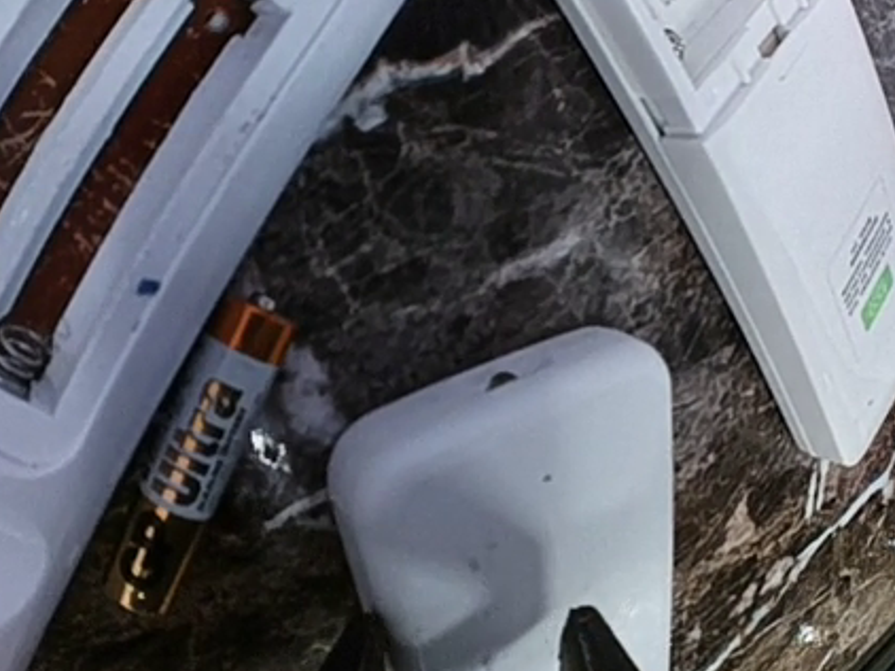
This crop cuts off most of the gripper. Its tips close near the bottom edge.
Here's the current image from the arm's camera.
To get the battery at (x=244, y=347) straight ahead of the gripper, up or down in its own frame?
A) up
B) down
A) up
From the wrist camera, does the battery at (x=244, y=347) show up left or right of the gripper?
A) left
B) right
A) left
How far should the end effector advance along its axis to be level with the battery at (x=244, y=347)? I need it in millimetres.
6 millimetres
